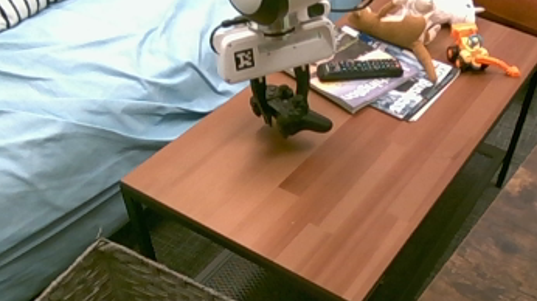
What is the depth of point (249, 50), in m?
0.940
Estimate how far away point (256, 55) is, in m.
0.948
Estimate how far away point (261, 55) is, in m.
0.952
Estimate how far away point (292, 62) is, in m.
0.987
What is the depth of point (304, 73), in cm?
101.9
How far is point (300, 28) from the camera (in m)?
0.951
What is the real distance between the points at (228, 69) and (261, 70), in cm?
5.4
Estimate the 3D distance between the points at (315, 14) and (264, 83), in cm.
13.7
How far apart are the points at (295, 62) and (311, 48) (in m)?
0.034
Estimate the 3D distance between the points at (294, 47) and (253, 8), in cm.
20.6
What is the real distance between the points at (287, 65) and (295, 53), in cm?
2.3
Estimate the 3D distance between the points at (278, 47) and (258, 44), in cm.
3.5
